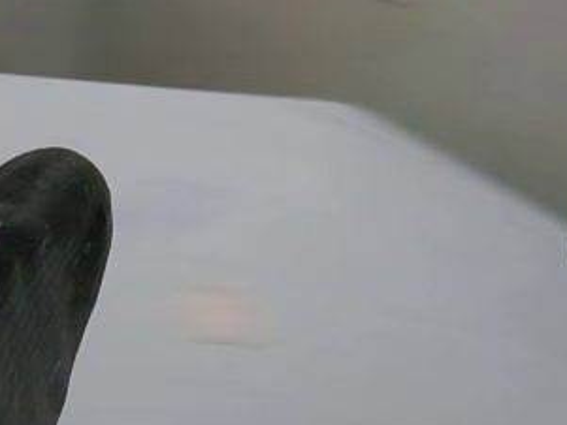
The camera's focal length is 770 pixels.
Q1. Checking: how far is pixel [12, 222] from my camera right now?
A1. 75 mm

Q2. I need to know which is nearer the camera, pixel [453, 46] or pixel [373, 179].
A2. pixel [373, 179]

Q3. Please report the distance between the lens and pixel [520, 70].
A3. 838 mm

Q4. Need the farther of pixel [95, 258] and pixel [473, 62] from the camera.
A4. pixel [473, 62]

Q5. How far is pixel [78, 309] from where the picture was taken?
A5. 91 mm

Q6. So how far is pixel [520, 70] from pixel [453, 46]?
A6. 102 mm

